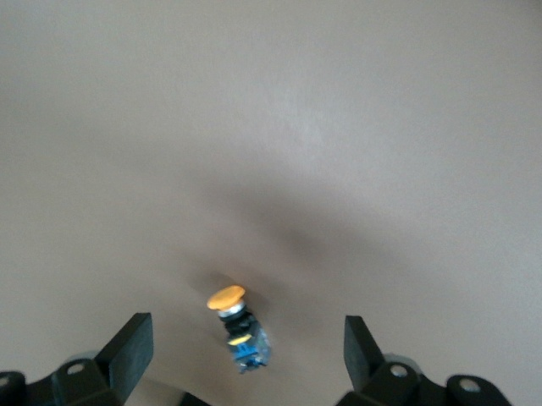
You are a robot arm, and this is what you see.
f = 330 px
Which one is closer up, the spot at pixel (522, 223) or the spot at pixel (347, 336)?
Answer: The spot at pixel (347, 336)
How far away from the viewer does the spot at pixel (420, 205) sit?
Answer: 31.4 cm
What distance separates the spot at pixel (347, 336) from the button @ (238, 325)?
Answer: 20.1 cm
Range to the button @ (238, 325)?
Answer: 31.9 cm
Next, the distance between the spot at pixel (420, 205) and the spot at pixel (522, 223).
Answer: 9.6 cm
